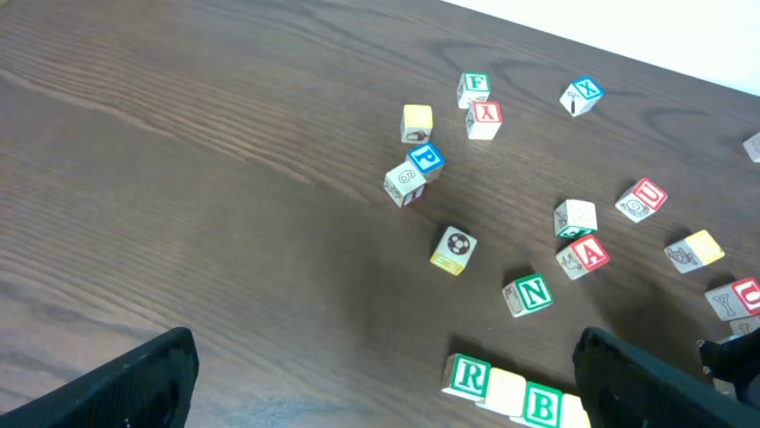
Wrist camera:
1. How far apart are the plain-sided block at (574, 213) and the pale wooden cube at (405, 180) in real space, point to point in mm?
171 mm
2. Does a 15 mm opening suffice to grasp the pale block at (455, 249) across its width?
No
3. Please work out how wide the pale wooden cube at (405, 180) is. (Unit: mm)
38 mm
